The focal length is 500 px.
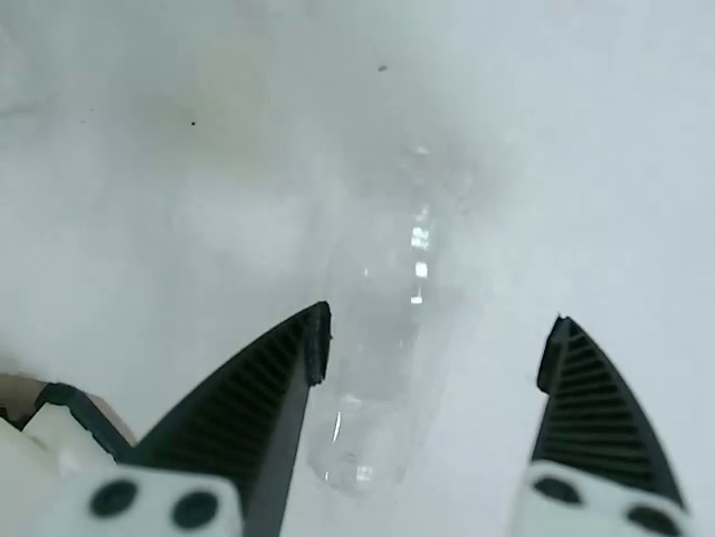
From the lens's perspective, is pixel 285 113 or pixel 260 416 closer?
pixel 260 416

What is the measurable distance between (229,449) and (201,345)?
106mm

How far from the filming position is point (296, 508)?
9.15 inches

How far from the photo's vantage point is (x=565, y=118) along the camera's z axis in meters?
0.129

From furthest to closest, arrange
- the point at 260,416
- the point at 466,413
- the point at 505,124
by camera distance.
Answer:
the point at 466,413, the point at 505,124, the point at 260,416

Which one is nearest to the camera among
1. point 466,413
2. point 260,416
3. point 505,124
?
point 260,416

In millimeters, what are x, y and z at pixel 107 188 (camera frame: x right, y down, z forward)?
(-81, -25, 157)

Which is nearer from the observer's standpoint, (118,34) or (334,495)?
(118,34)

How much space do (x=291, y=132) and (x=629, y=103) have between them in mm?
88

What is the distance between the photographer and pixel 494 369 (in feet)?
0.572

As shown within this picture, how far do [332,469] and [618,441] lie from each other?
14.9cm

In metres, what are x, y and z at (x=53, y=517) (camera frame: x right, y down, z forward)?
(-0.043, 0.034, 0.068)

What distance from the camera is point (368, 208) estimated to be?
5.87 inches

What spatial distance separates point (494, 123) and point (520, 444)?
122mm

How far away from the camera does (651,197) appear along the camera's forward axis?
13.7 cm

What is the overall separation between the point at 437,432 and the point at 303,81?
13.4 cm

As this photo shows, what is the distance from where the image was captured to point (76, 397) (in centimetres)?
20.9

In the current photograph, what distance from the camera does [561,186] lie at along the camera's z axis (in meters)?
0.138

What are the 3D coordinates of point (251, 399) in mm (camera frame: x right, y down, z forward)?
(-23, 26, 100)

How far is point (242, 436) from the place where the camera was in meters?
0.091

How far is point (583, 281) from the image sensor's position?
0.152 m

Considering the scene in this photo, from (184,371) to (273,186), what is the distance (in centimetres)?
8.9

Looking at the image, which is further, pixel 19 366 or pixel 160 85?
pixel 19 366
